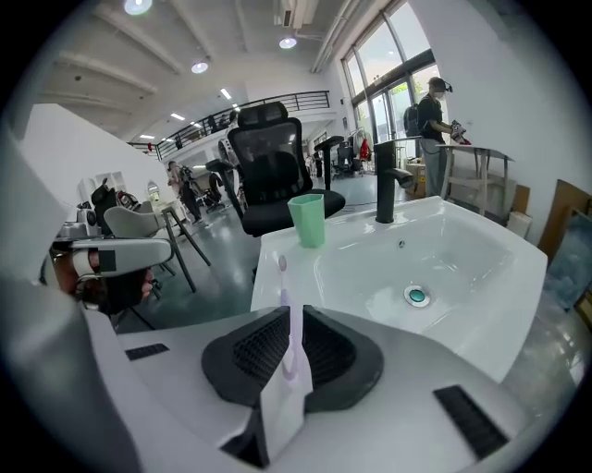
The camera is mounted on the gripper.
Of the surface at (222, 219) and the surface at (203, 200), the more remote from the camera is the surface at (203, 200).
Of the surface at (419, 179) and the surface at (223, 296), the more remote from the camera is the surface at (419, 179).
Of the surface at (312, 124) and the surface at (377, 224), the more remote from the camera is the surface at (312, 124).
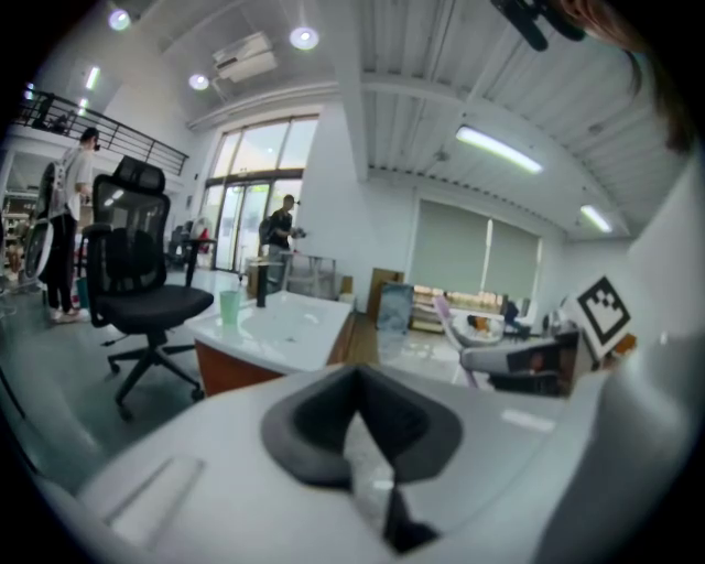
Of the surface at (288, 346) and the surface at (474, 226), the more remote from the camera is the surface at (474, 226).
